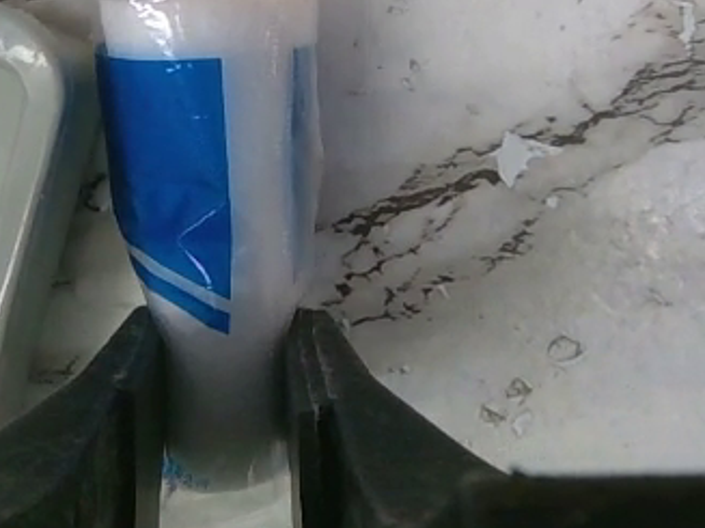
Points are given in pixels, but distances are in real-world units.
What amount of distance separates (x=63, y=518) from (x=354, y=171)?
0.329ft

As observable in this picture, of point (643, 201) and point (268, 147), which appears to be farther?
point (643, 201)

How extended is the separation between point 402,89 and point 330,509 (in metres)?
0.090

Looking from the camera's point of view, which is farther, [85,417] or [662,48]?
[662,48]

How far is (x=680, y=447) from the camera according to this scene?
0.540ft

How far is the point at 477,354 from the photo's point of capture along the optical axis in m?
0.164

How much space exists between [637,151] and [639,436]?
0.054 m

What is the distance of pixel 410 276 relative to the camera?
0.527 ft

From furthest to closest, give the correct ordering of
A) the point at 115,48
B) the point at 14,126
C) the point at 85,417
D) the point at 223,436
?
the point at 14,126, the point at 223,436, the point at 115,48, the point at 85,417

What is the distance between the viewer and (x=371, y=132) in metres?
0.153

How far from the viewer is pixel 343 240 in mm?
160

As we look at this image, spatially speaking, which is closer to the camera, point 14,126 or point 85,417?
point 85,417

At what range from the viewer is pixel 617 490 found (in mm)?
36

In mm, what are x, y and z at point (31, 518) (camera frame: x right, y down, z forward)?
(-23, 18, 60)

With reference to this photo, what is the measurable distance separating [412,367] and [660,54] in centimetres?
7.1

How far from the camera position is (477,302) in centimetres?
16.1

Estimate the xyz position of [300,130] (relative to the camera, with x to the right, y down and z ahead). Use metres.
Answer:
(-0.008, -0.020, 0.128)

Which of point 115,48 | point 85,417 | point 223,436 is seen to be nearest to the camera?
point 85,417

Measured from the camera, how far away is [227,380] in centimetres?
13.3

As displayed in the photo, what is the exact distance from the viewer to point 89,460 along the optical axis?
0.265ft

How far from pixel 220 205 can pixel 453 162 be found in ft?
0.161

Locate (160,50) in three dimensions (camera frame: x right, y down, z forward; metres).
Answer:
(-0.027, -0.030, 0.114)

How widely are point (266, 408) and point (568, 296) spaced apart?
0.059 meters
